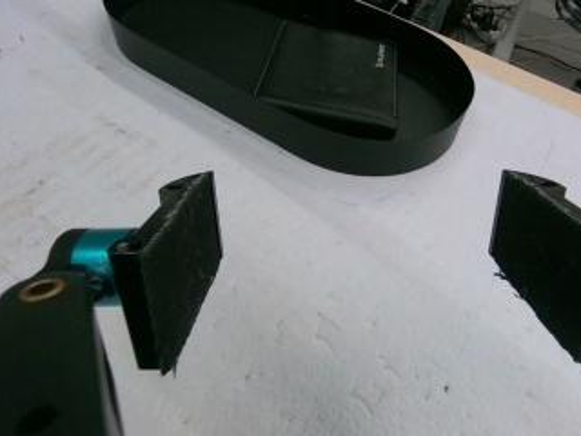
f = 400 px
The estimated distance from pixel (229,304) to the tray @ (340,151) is 4.3in.
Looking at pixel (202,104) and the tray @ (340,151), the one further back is pixel (202,104).
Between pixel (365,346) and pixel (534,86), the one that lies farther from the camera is pixel (534,86).
